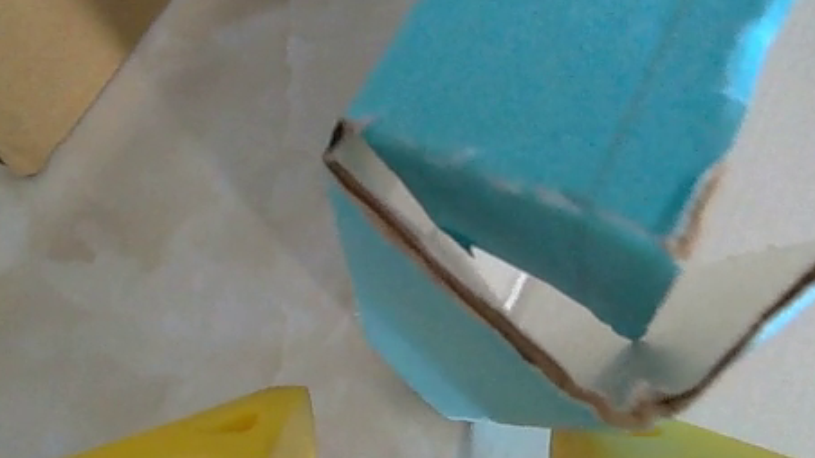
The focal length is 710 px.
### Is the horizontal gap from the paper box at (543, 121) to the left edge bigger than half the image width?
Yes

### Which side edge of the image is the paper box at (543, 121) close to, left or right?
Right

